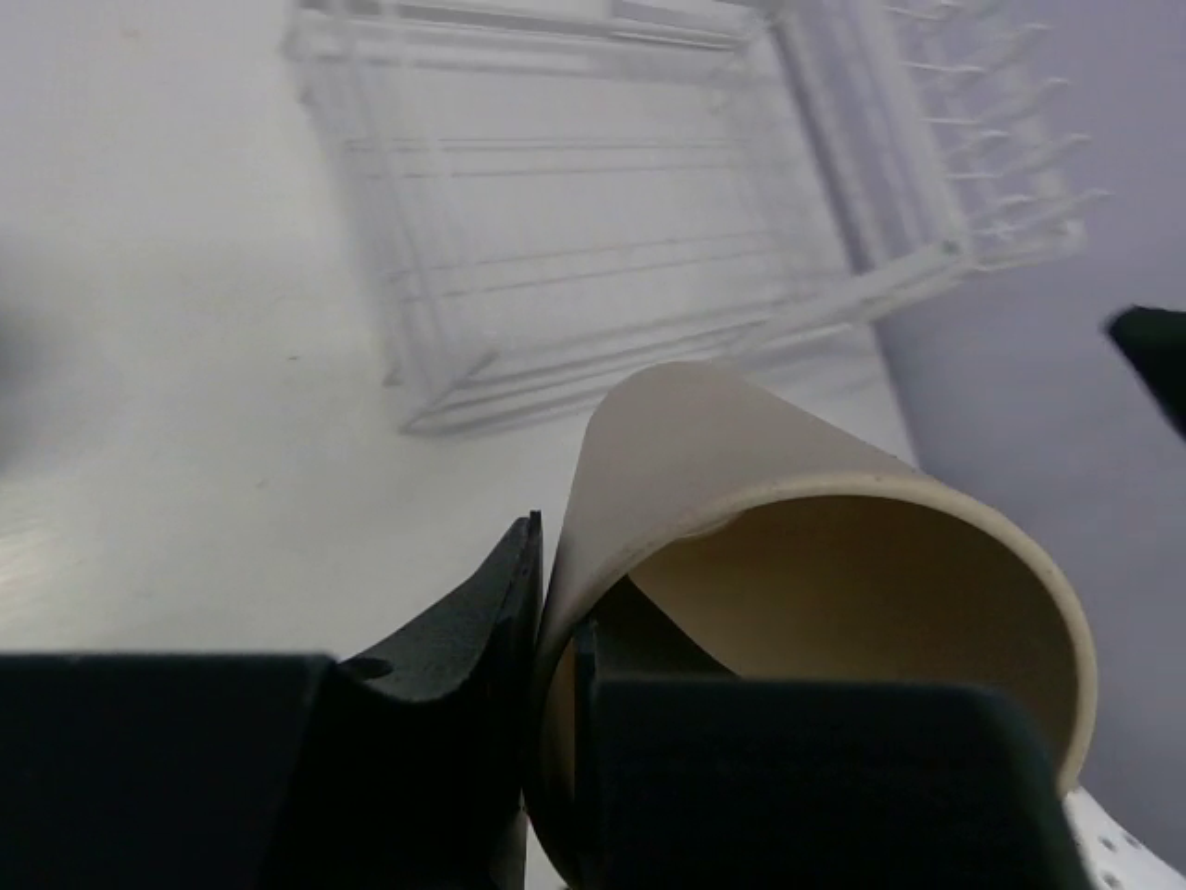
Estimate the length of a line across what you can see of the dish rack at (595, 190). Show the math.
True size: about 45.7 cm
Edges: (352, 222), (1024, 71)
Apparent size = sqrt((1024 - 352)^2 + (222 - 71)^2) = 689 px
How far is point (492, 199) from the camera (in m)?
0.521
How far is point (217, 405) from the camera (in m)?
0.392
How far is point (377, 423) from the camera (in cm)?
43.8
